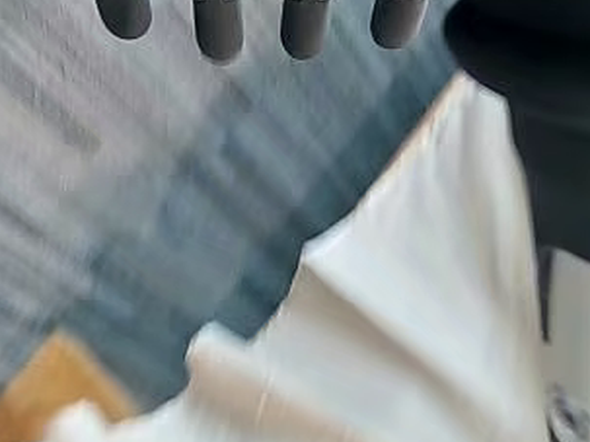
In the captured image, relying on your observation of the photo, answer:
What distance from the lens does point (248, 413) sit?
53.7 cm

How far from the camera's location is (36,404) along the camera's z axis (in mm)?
698

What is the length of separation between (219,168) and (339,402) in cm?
42.8

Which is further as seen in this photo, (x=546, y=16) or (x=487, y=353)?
(x=487, y=353)

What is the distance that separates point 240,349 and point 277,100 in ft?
1.409

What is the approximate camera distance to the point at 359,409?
499 millimetres

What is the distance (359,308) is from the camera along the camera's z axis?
537 mm

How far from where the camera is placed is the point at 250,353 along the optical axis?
56.0cm

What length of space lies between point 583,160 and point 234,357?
0.510 meters

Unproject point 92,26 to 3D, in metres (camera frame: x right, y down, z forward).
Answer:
(-0.230, -0.222, 0.684)

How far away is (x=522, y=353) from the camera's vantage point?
18.95 inches

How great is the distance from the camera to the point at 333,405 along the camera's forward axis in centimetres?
50.4

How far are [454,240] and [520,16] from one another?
49.7 centimetres

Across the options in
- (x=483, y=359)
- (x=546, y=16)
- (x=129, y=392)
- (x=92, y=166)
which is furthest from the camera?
(x=129, y=392)

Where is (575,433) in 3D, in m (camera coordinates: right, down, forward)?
(0.047, 0.035, 0.104)

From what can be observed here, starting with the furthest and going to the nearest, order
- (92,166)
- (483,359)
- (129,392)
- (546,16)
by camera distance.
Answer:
(129,392), (92,166), (483,359), (546,16)

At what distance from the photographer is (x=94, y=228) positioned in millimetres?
750

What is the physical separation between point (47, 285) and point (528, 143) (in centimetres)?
73.5

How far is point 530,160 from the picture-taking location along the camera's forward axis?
78mm

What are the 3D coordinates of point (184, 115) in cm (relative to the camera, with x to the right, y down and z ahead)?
(-14.4, -13.7, 78.7)

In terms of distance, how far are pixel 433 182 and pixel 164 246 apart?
399mm

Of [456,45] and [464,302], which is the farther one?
[464,302]

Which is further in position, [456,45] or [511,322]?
[511,322]
